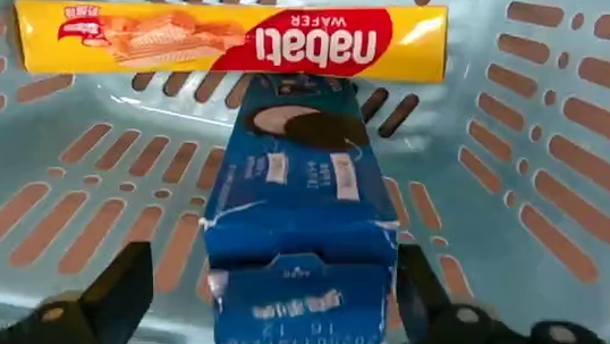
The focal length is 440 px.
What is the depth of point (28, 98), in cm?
24.2
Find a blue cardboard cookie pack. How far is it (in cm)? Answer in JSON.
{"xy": [301, 228], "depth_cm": 13.4}
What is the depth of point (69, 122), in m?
0.272
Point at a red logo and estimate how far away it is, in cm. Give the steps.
Position in the image: (315, 44)
Endpoints: (244, 44), (389, 42)
Size in the image = √((389 - 244)² + (44 - 42)²) = 145 px
Physical size ≈ 6.5 cm
Depth = focal length · physical size / size in the image = 440 · 6.5 / 145 = 19.7 cm
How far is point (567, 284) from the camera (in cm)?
18.3
